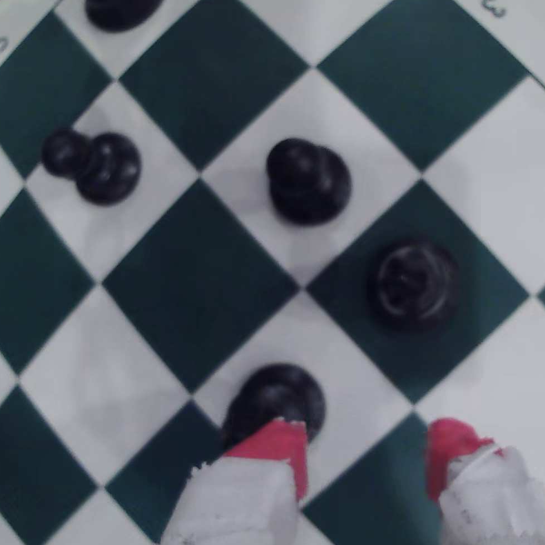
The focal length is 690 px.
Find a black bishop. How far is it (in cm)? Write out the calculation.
Location: (413, 285)
Edge pixels: (368, 286), (457, 286)
Span in pixels = 457 − 368 = 89 px
True span ≈ 1.8 cm
Distance = focal length × true span ÷ span in pixels = 690 × 1.8 ÷ 89 = 14.0 cm
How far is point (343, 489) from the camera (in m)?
0.156
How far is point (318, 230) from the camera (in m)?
0.157
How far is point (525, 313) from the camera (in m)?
0.153
